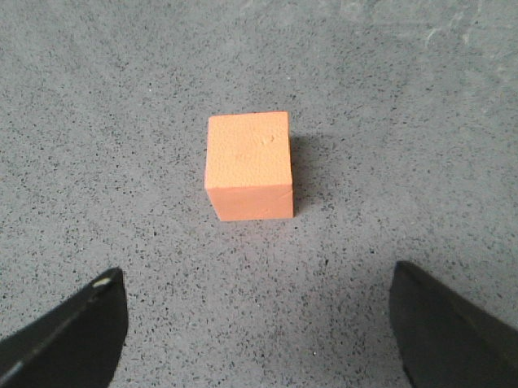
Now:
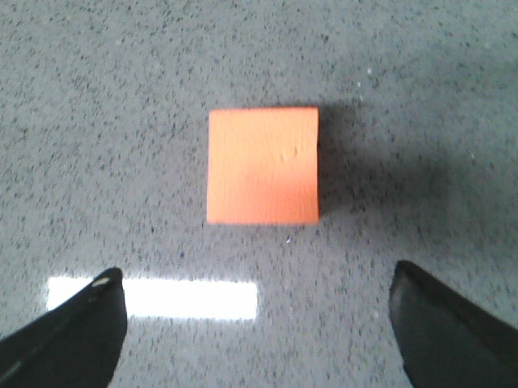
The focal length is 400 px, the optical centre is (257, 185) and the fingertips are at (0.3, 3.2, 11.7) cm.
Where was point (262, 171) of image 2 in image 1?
[248, 152]
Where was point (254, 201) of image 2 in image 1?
[242, 171]
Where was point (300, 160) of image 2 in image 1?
[276, 143]
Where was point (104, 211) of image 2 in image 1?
[115, 219]
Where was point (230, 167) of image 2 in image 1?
[224, 150]
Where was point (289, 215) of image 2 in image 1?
[269, 179]
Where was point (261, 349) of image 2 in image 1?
[250, 331]
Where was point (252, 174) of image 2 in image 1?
[240, 154]
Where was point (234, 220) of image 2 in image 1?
[227, 184]
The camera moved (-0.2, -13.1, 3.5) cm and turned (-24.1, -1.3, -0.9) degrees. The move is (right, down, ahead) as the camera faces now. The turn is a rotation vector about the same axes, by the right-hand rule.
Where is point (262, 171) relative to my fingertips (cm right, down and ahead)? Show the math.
In image 1: (248, 152)
Lens distortion: small
With the camera's turn undone = (248, 152) rotated by (24.1, 1.3, 0.9) degrees = (259, -35)
Parallax in y = -35 - 171 = -206 px
Pixels from centre = -35 - 185 = -220 px
Depth = (focal length * move down - pixels from centre * move ahead) / parallax = (400 * (-13.1) - (-220) * 3.5) / (-206) = (-5240 - (-770)) / (-206) = -4470 / (-206) = 21.7 cm
Right of the camera = (x - centre x) * depth / focal length = (262 - 257) * 21.7 / 400 = 0.3 cm
Down from the camera = (y - centre y) * depth / focal length = (171 - 185) * 21.7 / 400 = -0.8 cm
From the fingertips = (right, down, depth) - fingertips = (0.3, -0.8, 21.7) - (0.3, 3.2, 11.7) = (0.0, -4.0, 10.0) cm
If I closed now, would that point be between the fingertips? no
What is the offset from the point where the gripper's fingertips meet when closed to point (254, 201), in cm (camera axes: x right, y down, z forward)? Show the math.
In image 1: (242, 171)
Lens distortion: small
With the camera's turn undone = (242, 171) rotated by (24.1, 1.3, 0.9) degrees = (252, -11)
Parallax in y = -11 - 201 = -212 px
Pixels from centre = -11 - 185 = -196 px
Depth = (focal length * move down - pixels from centre * move ahead) / parallax = (400 * (-13.1) - (-196) * 3.5) / (-212) = (-5240 - (-686)) / (-212) = -4554 / (-212) = 21.5 cm
Right of the camera = (x - centre x) * depth / focal length = (254 - 257) * 21.5 / 400 = -0.2 cm
Down from the camera = (y - centre y) * depth / focal length = (201 - 185) * 21.5 / 400 = 0.9 cm
From the fingertips = (right, down, depth) - fingertips = (-0.2, 0.9, 21.5) - (0.3, 3.2, 11.7) = (-0.5, -2.3, 9.8) cm
If I closed now, would that point be between the fingertips? no
